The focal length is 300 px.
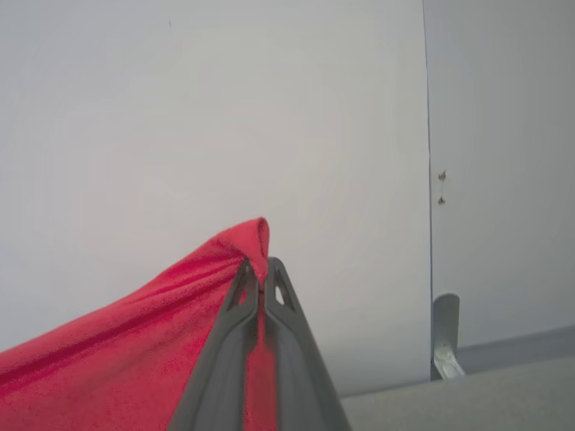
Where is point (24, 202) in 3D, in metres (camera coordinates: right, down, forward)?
(-0.322, -0.016, 0.328)

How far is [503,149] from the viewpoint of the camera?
1.420ft

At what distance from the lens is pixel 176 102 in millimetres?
323

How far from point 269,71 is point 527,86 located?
363 mm

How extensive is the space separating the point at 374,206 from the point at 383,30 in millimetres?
208

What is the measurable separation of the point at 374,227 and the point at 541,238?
0.321 m

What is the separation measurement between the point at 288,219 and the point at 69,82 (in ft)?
1.046

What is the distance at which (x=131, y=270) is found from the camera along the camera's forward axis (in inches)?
14.95

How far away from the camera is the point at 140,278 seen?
0.385m

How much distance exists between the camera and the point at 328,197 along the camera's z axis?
0.367 m

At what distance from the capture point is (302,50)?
32.9cm

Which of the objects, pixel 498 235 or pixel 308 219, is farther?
pixel 498 235

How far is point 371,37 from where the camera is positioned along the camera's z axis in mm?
347

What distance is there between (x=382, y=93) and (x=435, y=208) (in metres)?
0.178

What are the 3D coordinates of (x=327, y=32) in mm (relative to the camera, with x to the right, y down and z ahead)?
(46, -210, 340)

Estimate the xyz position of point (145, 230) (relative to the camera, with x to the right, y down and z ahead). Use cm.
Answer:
(-17.9, 1.9, 35.9)

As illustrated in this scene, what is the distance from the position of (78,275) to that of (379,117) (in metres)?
0.430

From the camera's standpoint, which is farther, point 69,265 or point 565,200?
point 565,200

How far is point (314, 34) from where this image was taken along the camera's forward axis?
339 mm

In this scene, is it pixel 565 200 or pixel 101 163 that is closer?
pixel 101 163

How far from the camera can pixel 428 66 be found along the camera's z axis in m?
0.369
